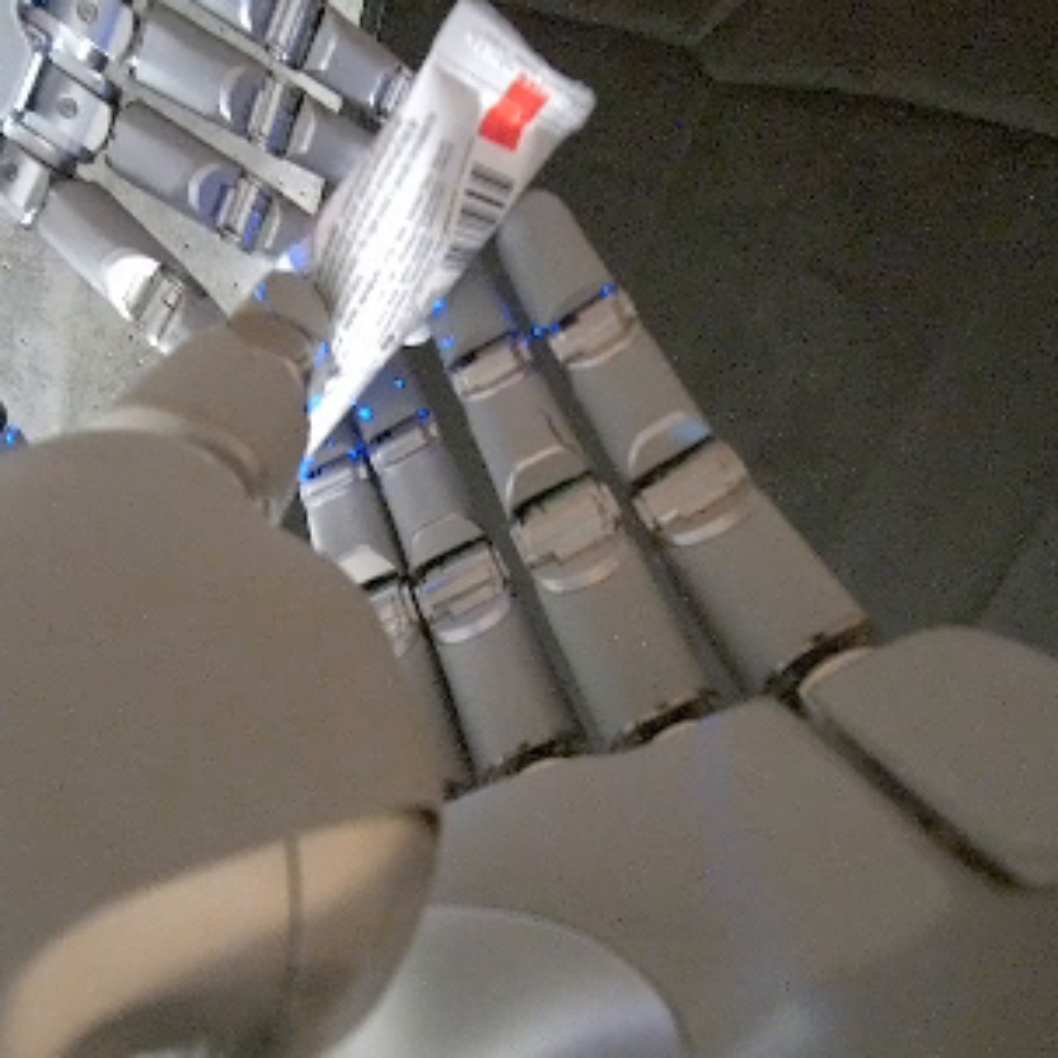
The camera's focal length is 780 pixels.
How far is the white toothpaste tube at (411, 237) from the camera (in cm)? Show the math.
Real size ≈ 2.3 cm
Edges: (344, 183), (458, 275)
Apparent size = √((458 - 344)² + (275 - 183)²) = 146 px
Distance = focal length × real size / apparent size = 780 × 2.3 / 146 = 12.3 cm
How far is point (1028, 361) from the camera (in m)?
0.403
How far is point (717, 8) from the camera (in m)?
0.506
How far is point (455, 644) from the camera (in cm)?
11.5
